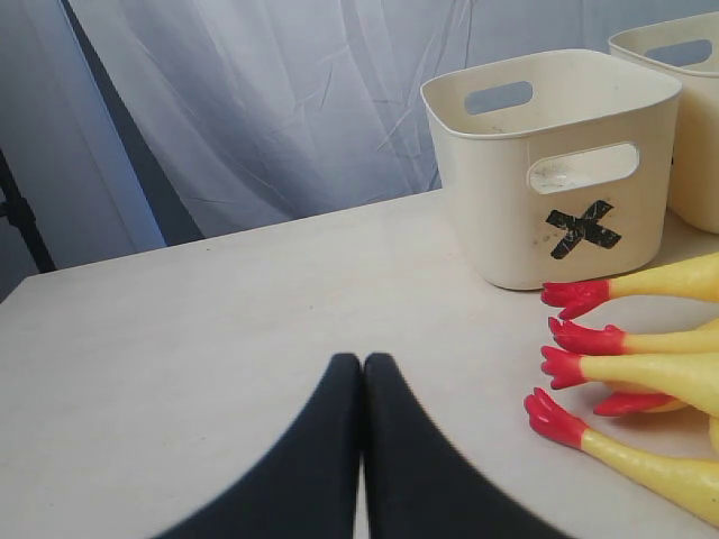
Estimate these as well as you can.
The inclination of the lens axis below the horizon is 30°.
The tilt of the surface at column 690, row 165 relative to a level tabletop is 84°.
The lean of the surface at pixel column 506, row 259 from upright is 5°.
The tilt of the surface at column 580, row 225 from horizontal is 88°.
